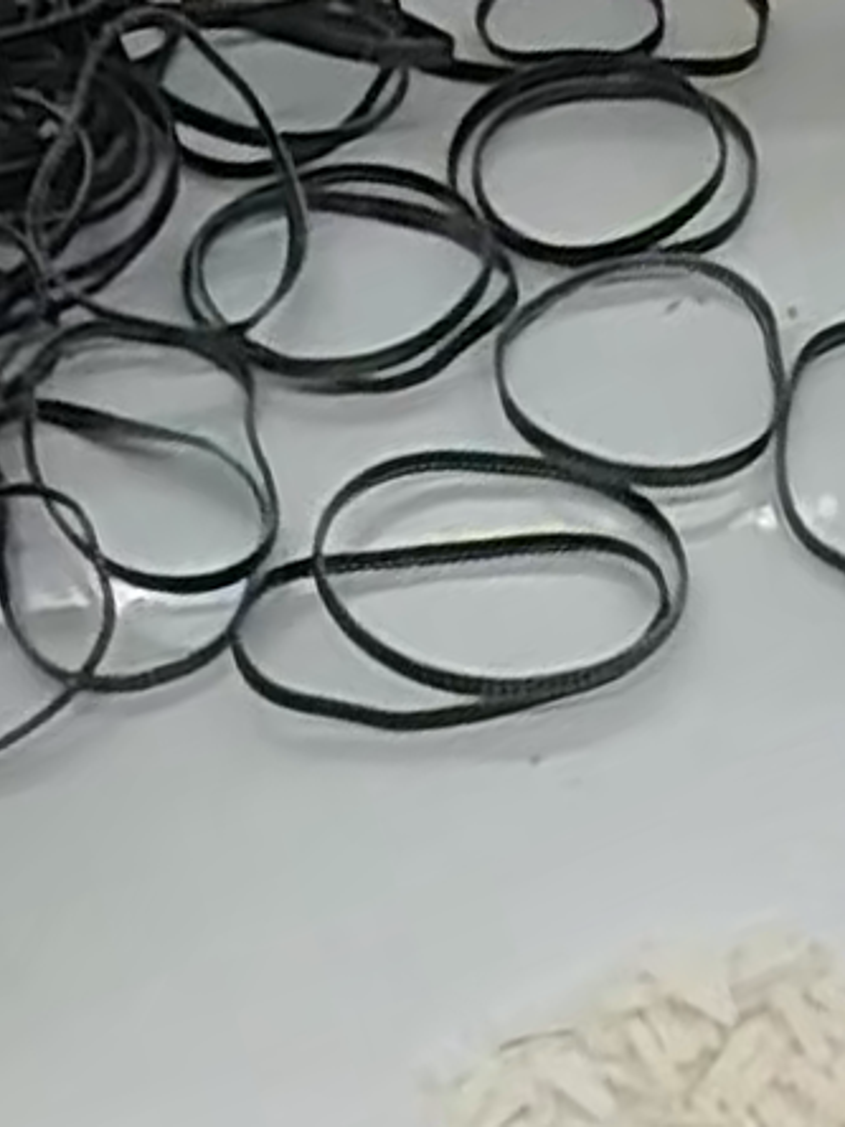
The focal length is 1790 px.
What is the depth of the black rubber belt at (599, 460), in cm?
34.4
